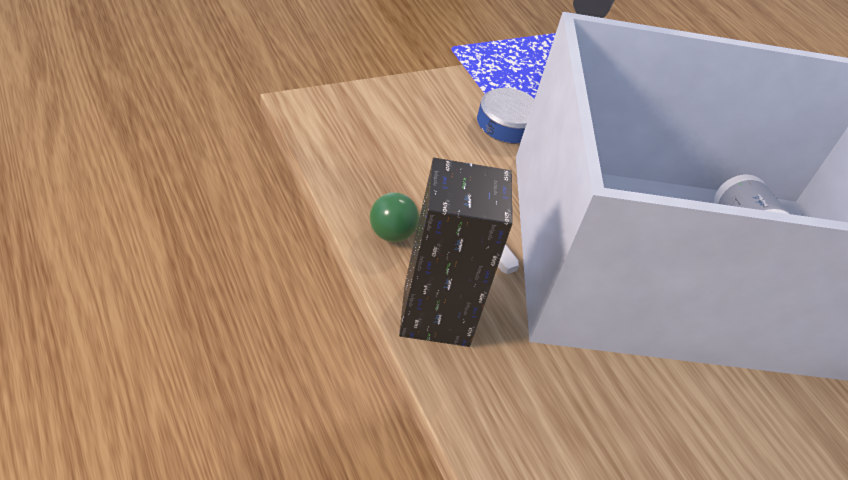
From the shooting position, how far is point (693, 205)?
28.25 inches

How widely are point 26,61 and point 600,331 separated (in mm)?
1747

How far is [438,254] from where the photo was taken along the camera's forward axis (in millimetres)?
746

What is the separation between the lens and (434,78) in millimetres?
1161

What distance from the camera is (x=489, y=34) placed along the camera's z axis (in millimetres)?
2446

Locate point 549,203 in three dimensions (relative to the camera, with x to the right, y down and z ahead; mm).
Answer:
(133, -39, 856)

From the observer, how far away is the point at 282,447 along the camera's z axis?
4.672ft

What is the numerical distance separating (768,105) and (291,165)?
0.591m

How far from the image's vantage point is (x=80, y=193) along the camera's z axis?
1.751m

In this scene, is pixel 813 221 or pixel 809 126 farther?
pixel 809 126

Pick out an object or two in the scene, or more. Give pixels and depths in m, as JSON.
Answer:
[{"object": "box", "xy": [456, 251], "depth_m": 0.741}, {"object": "can", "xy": [505, 114], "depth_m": 1.071}]

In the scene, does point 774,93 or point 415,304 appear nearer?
point 415,304

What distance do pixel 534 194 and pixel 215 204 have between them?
104.4 cm

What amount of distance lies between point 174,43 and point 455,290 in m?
1.654

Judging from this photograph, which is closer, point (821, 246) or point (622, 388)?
point (821, 246)

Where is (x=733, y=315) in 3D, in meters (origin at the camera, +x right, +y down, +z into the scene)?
(0.314, 0.077, 0.821)

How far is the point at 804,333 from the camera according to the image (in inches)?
33.04

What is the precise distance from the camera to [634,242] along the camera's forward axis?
0.748 metres
